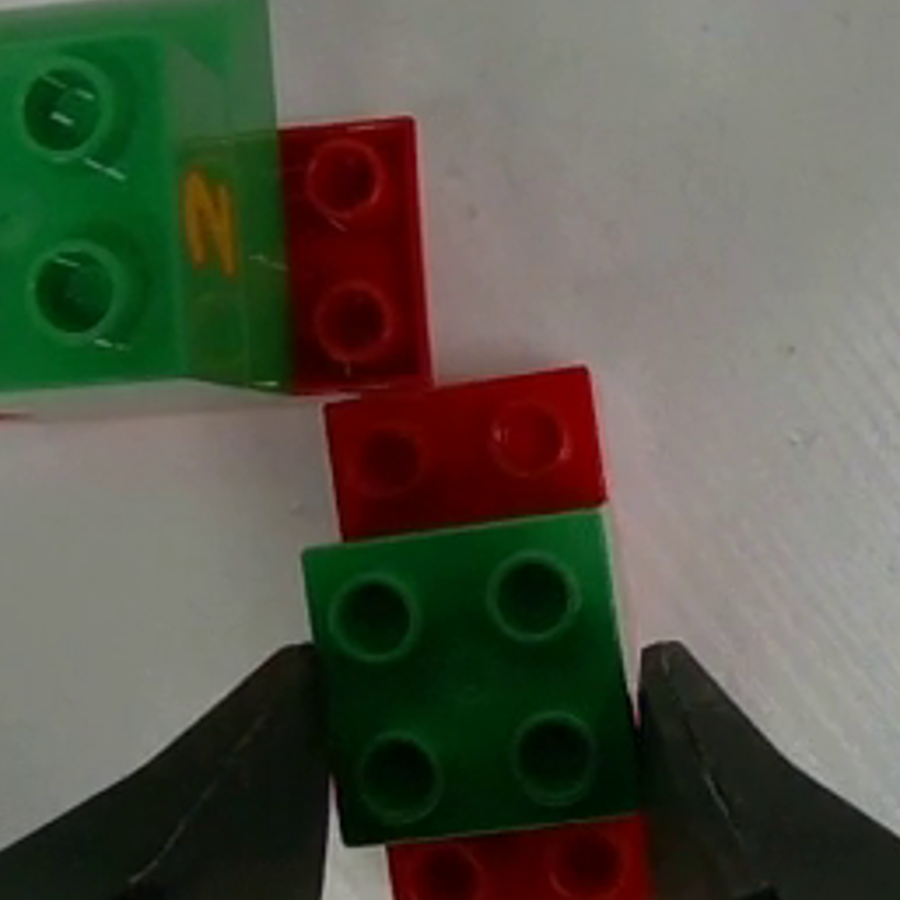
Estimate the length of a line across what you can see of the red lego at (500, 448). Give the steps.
Real span ~ 3.0 cm
Edge pixels: (334, 472), (598, 435)
Span in pixels = sqrt((598 - 334)**2 + (472 - 435)**2) = 267 px
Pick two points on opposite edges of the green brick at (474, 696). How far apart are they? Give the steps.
Real span ~ 3.0 cm
Edge pixels: (452, 532), (493, 826)
Span in pixels = sqrt((493 - 452)**2 + (826 - 532)**2) = 297 px
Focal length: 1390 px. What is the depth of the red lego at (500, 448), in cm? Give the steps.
Distance = focal length * real span / span in pixels = 1390 * 3.0 / 267 = 15.6 cm
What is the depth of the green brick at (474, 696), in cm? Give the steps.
Distance = focal length * real span / span in pixels = 1390 * 3.0 / 297 = 14.0 cm
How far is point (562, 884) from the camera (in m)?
0.156
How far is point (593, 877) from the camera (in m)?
0.157
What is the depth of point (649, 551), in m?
0.176
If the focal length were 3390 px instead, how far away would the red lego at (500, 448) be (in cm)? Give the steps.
Distance = focal length * real span / span in pixels = 3390 * 3.0 / 267 = 38.1 cm
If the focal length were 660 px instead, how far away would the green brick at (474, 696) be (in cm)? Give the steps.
Distance = focal length * real span / span in pixels = 660 * 3.0 / 297 = 6.7 cm
